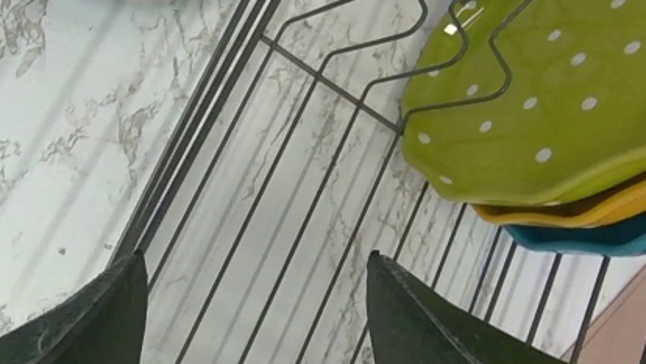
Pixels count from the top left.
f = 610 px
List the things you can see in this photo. A dark wire rack, a green polka-dot dish stacked with yellow and blue ones, a marble-patterned surface, and two dark gripper fingers.
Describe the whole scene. A dark wire rack stands on a white surface with grey-brown marble veining. On the right, a green dish with white dots is stacked with a yellow-orange one and a blue one, while the left part of the rack in view looks empty. Two dark gripper fingers reach in from the bottom edge.
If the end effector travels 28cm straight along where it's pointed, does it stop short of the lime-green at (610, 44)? No.
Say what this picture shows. The picture shows a gripper's view of a dark wire rack holding a stack of colourful dishes above a white marble-patterned surface.
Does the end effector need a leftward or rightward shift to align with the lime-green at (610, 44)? right
